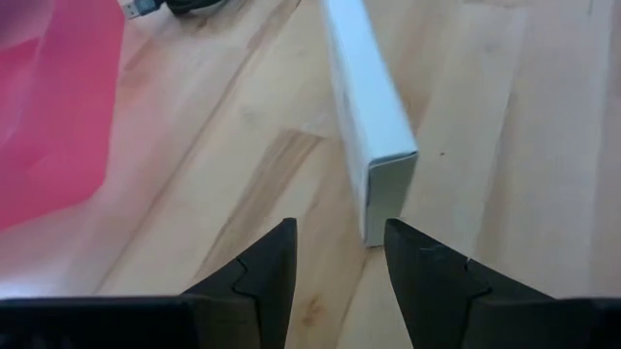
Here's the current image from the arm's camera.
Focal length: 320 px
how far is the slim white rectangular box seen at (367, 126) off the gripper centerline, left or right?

Right 0.007 m.

